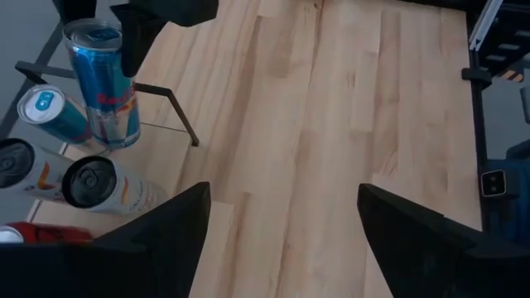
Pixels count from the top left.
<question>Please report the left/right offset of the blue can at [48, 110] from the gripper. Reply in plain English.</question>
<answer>Looks like 27.0 centimeters to the left.</answer>
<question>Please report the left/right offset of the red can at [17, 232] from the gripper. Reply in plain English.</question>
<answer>Looks like 27.4 centimeters to the left.</answer>
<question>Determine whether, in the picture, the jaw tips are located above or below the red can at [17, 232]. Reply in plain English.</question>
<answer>The jaw tips appear above the red can at [17, 232] in the picture.</answer>
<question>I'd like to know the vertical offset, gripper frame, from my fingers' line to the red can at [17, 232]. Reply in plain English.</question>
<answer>Target offset 12.1 centimeters down.</answer>
